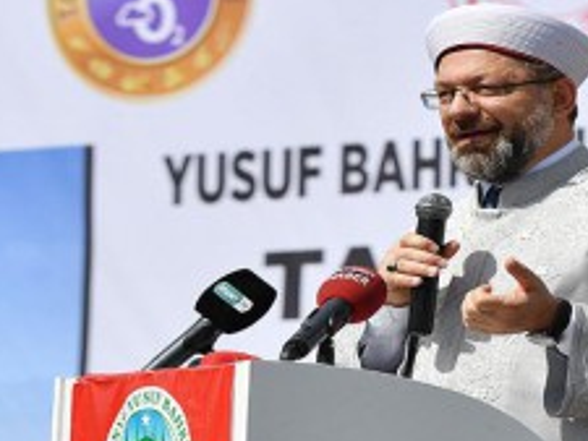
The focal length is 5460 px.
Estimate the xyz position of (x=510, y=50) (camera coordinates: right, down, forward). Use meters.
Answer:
(0.29, -0.23, 7.29)

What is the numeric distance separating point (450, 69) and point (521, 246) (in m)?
0.27

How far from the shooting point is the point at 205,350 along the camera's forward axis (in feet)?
21.5

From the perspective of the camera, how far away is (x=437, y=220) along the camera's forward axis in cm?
678

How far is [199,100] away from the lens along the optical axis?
11710mm

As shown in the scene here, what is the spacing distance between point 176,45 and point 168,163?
0.26 metres

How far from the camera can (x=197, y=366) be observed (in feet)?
19.9

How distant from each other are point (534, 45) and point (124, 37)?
466 cm

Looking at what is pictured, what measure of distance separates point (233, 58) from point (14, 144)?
0.66 metres

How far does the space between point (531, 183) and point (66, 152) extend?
15.3 ft

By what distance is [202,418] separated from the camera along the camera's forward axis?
5.96 meters

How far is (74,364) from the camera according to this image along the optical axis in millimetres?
11812

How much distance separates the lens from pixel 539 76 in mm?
7315

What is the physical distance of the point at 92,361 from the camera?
38.6 feet

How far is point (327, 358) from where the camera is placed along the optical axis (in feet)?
21.9

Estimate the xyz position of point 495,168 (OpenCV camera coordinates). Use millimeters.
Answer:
(270, -70, 7319)

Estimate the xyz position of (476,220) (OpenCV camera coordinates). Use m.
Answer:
(0.25, 0.00, 7.40)
